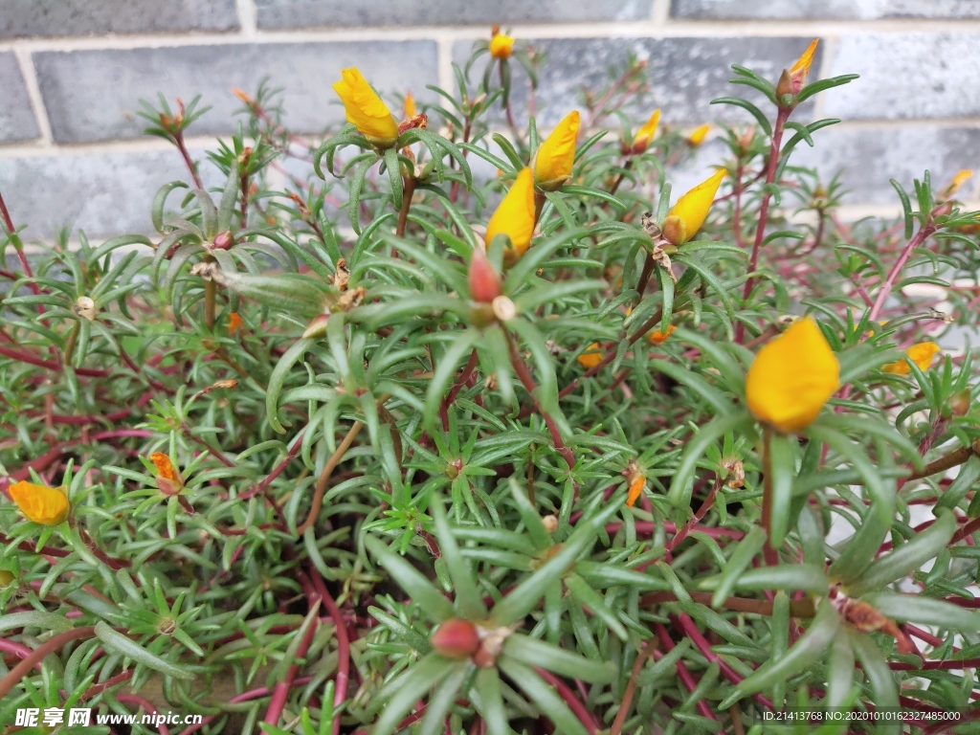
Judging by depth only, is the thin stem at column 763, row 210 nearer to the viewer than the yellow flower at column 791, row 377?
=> no
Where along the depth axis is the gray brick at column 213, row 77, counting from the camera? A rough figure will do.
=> 39 cm
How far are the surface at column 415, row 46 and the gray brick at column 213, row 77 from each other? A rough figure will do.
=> 12 cm
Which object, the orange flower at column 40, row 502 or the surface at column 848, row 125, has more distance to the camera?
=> the surface at column 848, row 125
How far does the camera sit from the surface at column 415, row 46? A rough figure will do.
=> 40 cm
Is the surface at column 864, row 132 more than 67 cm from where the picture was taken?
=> no
